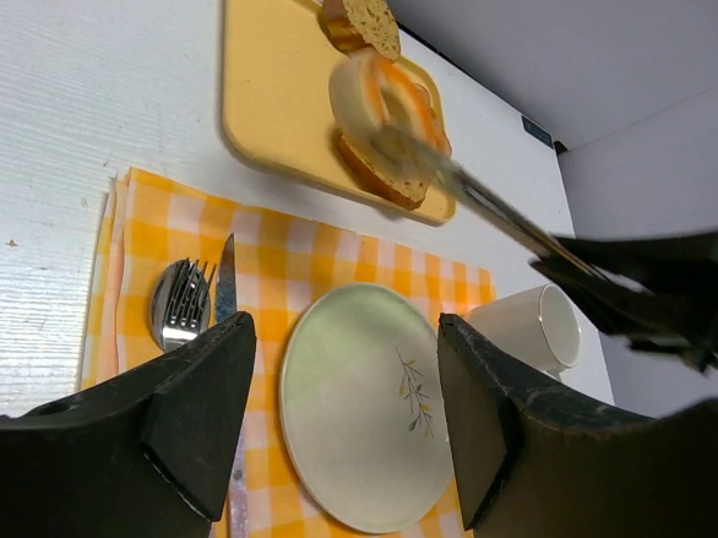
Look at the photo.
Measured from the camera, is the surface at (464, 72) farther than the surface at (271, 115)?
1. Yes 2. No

1. Yes

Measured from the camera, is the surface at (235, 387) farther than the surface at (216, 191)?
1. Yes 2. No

2. No

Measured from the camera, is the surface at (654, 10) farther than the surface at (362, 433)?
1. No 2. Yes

2. Yes

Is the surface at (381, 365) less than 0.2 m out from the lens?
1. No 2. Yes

1. No

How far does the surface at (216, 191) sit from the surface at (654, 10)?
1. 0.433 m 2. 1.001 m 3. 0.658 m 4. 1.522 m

3. 0.658 m

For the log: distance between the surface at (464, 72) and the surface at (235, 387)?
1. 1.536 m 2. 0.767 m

2. 0.767 m

